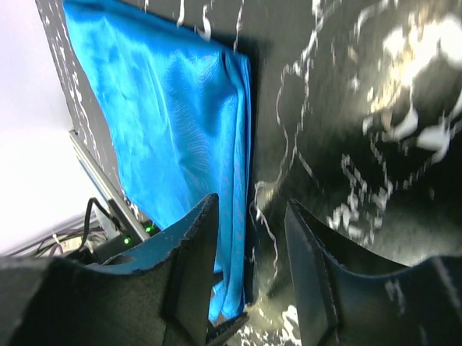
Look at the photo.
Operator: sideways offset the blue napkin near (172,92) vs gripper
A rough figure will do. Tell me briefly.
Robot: 4 cm left, roughly.
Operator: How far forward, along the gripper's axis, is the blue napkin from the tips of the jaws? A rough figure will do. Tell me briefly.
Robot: About 7 cm, forward only.
